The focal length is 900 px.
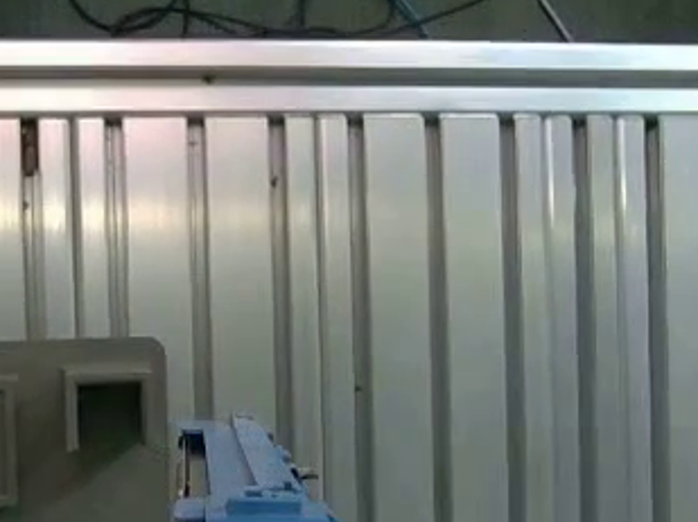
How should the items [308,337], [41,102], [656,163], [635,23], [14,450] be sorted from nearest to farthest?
[14,450] < [41,102] < [308,337] < [656,163] < [635,23]

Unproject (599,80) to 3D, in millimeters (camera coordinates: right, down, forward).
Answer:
(127, -93, 501)

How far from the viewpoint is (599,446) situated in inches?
19.11

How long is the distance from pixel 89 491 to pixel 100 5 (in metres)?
1.003

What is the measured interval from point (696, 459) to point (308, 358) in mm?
217

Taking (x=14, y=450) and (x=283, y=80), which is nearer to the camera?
(x=14, y=450)

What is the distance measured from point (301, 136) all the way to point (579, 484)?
23.1 cm

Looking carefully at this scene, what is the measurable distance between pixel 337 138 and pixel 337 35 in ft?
3.091

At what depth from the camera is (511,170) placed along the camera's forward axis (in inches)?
19.14

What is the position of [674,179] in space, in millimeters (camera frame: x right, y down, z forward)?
(168, -41, 508)

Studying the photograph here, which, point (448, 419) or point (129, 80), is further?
point (448, 419)

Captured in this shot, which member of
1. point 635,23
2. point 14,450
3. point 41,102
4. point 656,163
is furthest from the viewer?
point 635,23

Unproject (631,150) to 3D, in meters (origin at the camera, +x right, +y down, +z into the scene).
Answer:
(0.144, -0.056, 0.501)

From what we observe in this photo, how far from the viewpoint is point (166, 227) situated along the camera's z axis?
0.430 meters

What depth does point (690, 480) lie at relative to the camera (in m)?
0.500

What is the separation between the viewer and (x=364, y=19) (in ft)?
4.504

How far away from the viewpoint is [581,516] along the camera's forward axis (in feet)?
1.594

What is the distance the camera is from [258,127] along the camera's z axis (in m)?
0.446

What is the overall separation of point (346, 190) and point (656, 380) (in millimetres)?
196

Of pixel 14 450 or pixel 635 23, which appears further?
pixel 635 23

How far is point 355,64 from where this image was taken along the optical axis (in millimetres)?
460

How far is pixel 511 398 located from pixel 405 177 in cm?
12.7

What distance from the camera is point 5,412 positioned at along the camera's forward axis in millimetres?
388
